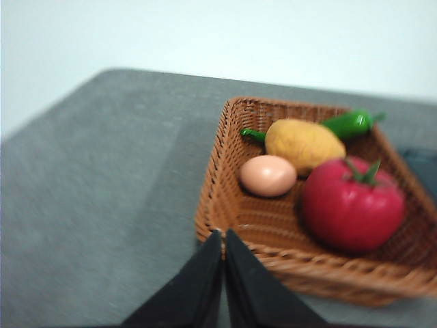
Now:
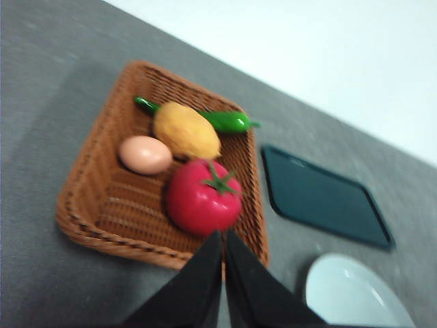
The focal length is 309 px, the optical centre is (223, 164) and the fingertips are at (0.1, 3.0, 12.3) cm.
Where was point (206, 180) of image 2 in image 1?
[349, 176]
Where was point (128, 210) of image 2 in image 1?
[264, 235]
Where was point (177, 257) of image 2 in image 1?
[344, 266]
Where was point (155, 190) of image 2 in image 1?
[287, 212]
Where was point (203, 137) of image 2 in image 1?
[323, 142]
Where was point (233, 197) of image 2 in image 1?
[388, 189]
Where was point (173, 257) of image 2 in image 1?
[337, 268]
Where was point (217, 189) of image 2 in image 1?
[366, 182]
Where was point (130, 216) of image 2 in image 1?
[268, 241]
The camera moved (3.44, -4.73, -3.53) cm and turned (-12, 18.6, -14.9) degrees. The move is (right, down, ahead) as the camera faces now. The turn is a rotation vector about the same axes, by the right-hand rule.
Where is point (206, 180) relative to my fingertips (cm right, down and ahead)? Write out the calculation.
Match in image 1: (349, 176)
Lens distortion: small
With the camera's turn undone = (349, 176) rotated by (12, -18.6, 14.9) degrees = (245, 130)
Disparity in y = 130 − 180 = -50 px
Pixels from centre = 130 − 164 = -34 px
Depth = (focal length × move down − pixels from centre × move ahead) / disparity = (309 × (-4.73) − (-34) × (-3.53)) / (-50) = (-1461.57 − 120.02) / (-50) = -1581.59 / (-50) = 31.6 cm
Right of the camera = (x − centre x) × depth / focal length = (206 − 223) × 31.6 / 309 = -1.7 cm
Down from the camera = (y − centre y) × depth / focal length = (180 − 164) × 31.6 / 309 = 1.6 cm
Offset = (right, down, depth) − fingertips = (-1.7, 1.6, 31.6) − (0.1, 3.0, 12.3) = (-1.8, -1.4, 19.3) cm
Would closing now pinch that exact spot? no
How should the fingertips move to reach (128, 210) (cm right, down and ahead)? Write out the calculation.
Match in image 1: (264, 235)
Lens distortion: small
With the camera's turn undone = (264, 235) rotated by (12, -18.6, 14.9) degrees = (152, 165)
Disparity in y = 165 − 210 = -45 px
Pixels from centre = 165 − 164 = 1 px
Depth = (focal length × move down − pixels from centre × move ahead) / disparity = (309 × (-4.73) − 1 × (-3.53)) / (-45) = (-1461.57 − (-3.53)) / (-45) = -1458.04 / (-45) = 32.4 cm
Right of the camera = (x − centre x) × depth / focal length = (128 − 223) × 32.4 / 309 = -10.0 cm
Down from the camera = (y − centre y) × depth / focal length = (210 − 164) × 32.4 / 309 = 4.8 cm
Offset = (right, down, depth) − fingertips = (-10.0, 4.8, 32.4) − (0.1, 3.0, 12.3) = (-10.1, 1.8, 20.1) cm
Would closing now pinch that exact spot? no
